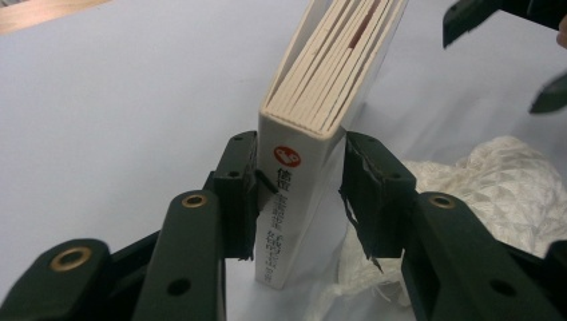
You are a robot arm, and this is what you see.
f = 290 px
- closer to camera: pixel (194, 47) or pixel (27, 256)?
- pixel (27, 256)
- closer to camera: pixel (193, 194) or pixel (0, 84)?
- pixel (193, 194)
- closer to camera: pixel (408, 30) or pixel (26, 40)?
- pixel (26, 40)
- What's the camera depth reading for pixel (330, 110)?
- 7 cm
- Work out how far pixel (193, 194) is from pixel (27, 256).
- 15 cm
